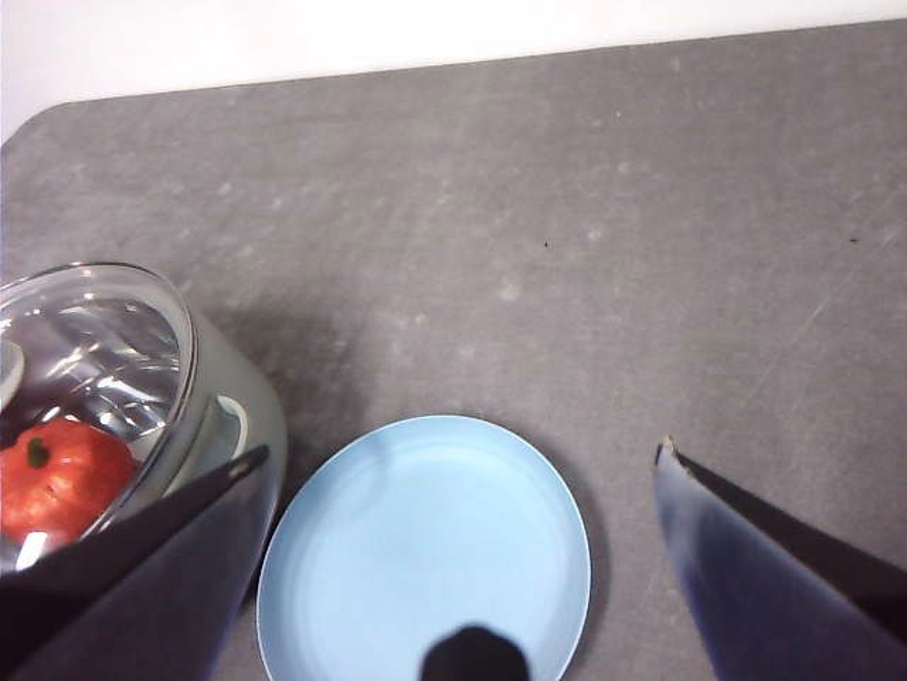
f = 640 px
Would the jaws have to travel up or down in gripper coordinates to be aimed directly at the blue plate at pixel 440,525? For pointing at the blue plate at pixel 440,525, the required vertical shift in gripper coordinates is down.
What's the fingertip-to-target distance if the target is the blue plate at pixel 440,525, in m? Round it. The fingertips are 0.29 m from the blue plate at pixel 440,525.
